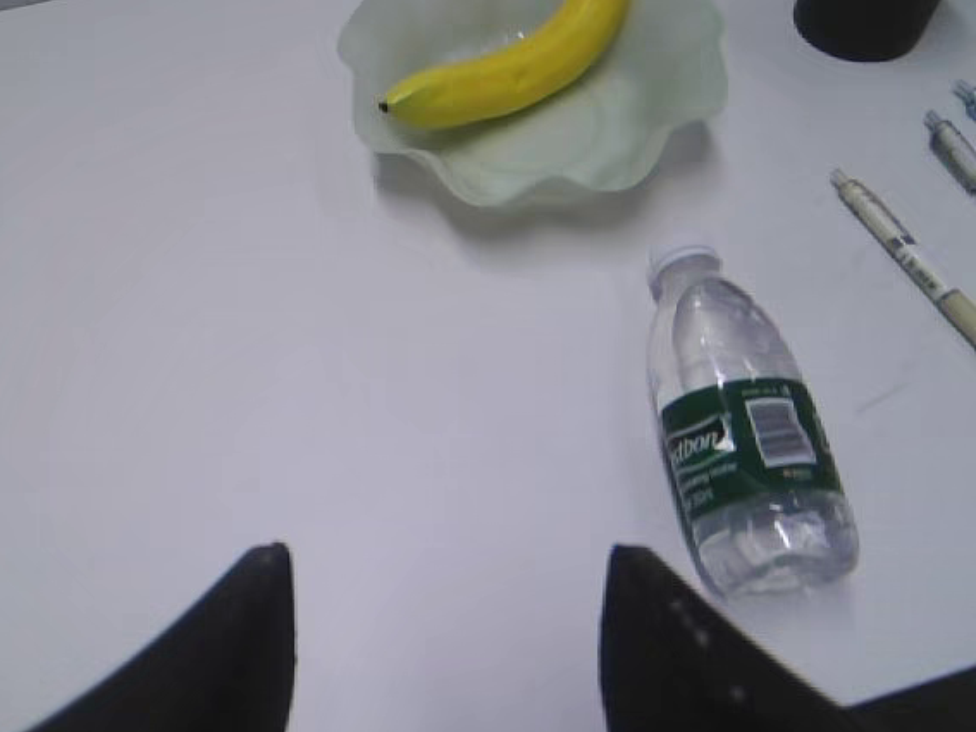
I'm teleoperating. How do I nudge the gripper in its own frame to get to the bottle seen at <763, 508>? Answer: Right: 12.5 cm, then down: 9.0 cm, then forward: 18.5 cm.
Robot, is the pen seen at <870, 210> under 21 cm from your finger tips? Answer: No.
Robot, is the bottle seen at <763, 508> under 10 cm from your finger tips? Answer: No.
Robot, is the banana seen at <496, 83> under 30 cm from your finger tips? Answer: No.
